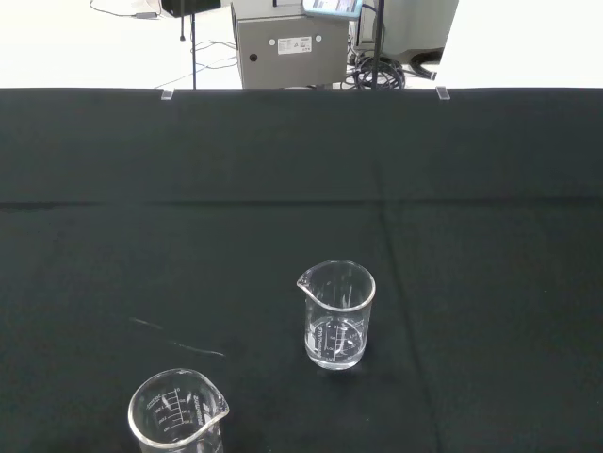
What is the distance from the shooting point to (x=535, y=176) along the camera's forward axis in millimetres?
865

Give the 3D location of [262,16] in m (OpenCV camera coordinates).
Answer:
(-0.158, -0.799, 2.191)

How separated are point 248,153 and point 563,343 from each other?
0.513 m

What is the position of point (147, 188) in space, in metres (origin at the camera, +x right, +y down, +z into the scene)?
(-0.222, -0.056, 0.818)

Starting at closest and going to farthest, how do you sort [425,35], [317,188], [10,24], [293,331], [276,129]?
[293,331]
[317,188]
[276,129]
[425,35]
[10,24]

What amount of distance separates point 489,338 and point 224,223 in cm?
35.8

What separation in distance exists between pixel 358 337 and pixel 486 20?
1603mm

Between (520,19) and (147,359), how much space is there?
1.582m

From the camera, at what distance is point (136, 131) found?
92.9cm

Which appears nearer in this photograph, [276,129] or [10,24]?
[276,129]

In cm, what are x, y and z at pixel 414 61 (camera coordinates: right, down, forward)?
(51.4, -77.5, 270.5)

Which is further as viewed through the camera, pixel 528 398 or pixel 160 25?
pixel 160 25

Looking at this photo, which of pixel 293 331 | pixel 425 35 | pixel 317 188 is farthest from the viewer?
pixel 425 35

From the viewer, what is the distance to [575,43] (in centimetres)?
155.8

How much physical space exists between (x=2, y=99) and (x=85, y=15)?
7.596 ft

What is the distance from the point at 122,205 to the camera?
0.787m

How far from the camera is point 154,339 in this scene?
24.35 inches

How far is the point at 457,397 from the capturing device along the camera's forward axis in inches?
22.65

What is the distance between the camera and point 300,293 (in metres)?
0.674

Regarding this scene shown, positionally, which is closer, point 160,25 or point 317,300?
point 317,300

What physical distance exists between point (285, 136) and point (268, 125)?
0.149 feet

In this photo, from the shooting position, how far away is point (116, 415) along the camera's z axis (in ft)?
1.806

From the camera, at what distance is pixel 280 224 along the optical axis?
768 millimetres
